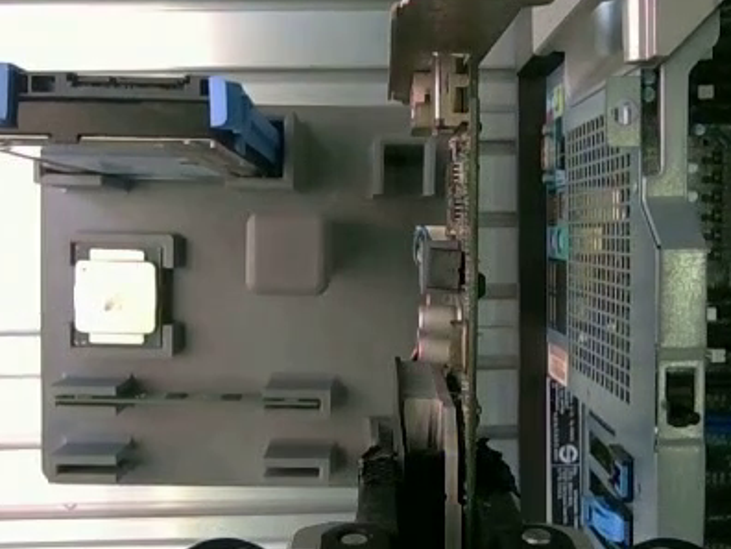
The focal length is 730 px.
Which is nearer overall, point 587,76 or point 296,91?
point 587,76

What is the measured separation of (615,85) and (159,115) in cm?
15.6

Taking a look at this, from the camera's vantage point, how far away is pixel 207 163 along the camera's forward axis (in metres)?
0.31

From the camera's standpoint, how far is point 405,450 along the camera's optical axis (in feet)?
0.47

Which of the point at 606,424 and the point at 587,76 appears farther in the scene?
the point at 587,76

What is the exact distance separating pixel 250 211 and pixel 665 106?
0.738 feet

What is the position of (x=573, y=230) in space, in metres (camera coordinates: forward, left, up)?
(0.336, -0.097, 0.021)

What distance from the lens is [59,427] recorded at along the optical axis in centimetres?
40.4

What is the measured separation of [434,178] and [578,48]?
0.09 m

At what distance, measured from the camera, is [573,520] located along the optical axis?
389 mm

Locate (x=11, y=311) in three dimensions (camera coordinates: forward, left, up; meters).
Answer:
(0.410, 0.195, -0.020)

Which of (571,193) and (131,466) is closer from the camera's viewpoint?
(571,193)

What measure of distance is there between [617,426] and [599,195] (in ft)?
0.31

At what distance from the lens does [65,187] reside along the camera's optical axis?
0.40 meters

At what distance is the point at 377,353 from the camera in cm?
40.2

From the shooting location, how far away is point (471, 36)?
0.13 metres

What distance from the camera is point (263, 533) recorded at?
1.358ft
